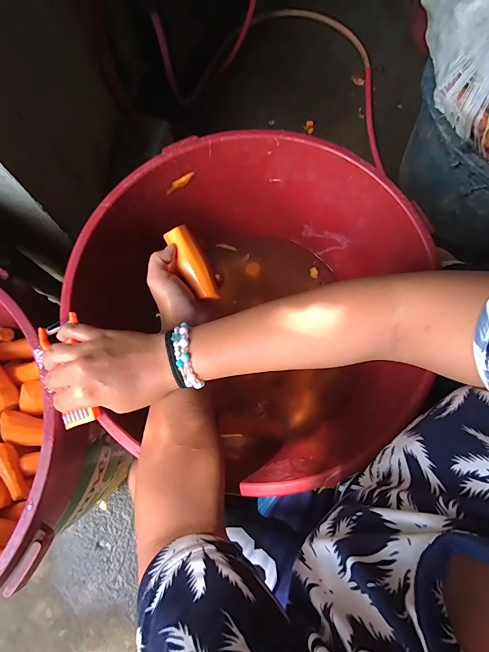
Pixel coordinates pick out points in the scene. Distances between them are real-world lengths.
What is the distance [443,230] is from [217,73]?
0.823 metres

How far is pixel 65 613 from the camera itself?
2.554 ft

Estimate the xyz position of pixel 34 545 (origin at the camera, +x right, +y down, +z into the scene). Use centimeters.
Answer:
(-21.0, 21.9, 34.1)

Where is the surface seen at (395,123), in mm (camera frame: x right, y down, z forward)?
(496, -665, 1122)

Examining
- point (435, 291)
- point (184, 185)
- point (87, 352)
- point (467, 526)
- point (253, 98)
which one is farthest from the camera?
point (253, 98)

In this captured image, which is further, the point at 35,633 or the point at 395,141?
the point at 395,141

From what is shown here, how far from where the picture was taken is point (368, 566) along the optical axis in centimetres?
18.5

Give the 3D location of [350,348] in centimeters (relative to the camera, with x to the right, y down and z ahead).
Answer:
(8.9, 1.9, 28.5)

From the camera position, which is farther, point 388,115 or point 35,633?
point 388,115

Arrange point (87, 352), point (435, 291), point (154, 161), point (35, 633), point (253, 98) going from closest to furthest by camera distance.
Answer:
point (435, 291)
point (87, 352)
point (154, 161)
point (35, 633)
point (253, 98)

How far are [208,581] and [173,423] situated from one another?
4.98 inches

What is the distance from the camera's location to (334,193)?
51.3cm

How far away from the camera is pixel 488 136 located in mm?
698

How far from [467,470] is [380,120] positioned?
125.5 centimetres

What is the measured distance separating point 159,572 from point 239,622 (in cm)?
7.5

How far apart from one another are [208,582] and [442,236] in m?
1.078

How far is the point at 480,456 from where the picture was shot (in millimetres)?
199

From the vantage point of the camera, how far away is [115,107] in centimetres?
80.8

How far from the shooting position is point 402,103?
1.136m

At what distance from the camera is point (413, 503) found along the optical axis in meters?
0.218

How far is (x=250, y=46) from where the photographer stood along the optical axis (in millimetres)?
1090

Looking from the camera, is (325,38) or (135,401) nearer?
(135,401)
